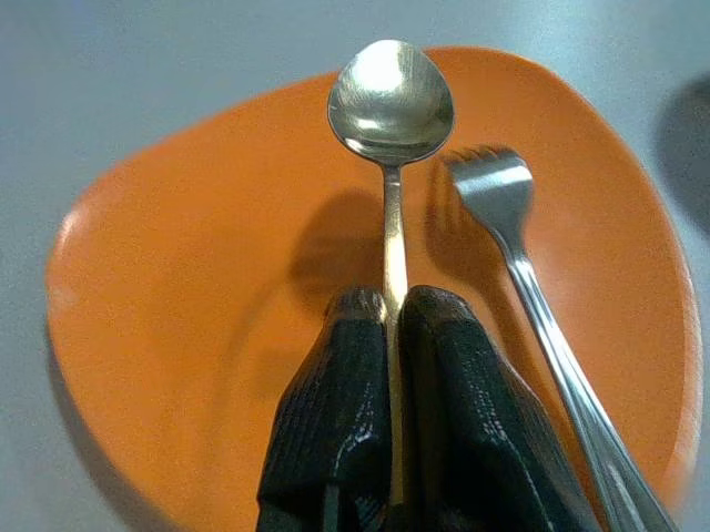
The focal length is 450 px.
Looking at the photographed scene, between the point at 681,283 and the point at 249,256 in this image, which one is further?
the point at 249,256

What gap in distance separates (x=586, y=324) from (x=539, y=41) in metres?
0.171

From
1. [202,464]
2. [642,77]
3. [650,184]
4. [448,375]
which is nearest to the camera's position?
[448,375]

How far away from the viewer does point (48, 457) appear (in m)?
0.148

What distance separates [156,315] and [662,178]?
0.661 feet

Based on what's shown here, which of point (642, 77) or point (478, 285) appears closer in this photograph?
point (478, 285)

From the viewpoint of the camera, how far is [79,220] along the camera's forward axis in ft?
0.586

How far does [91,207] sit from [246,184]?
0.064 m

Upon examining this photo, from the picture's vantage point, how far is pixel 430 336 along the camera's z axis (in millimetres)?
74

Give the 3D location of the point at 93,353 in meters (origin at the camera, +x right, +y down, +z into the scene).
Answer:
(-0.093, 0.029, 0.151)

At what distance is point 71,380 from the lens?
145 millimetres

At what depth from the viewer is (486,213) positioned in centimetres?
15.6

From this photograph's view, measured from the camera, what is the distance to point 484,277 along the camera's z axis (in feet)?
0.510

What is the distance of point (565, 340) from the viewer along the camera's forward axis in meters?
0.135

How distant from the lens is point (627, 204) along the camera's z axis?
0.159 m

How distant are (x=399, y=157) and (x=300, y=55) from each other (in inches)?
6.46

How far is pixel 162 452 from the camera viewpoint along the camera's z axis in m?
0.133

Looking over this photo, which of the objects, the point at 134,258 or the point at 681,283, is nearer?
the point at 681,283

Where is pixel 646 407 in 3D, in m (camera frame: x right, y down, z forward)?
(0.077, 0.037, 0.119)

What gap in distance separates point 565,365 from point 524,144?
0.321 ft

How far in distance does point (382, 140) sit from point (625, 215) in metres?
0.091

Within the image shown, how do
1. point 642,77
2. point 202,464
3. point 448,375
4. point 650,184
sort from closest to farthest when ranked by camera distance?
point 448,375 < point 202,464 < point 650,184 < point 642,77

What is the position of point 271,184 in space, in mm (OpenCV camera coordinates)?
(-40, -37, 193)
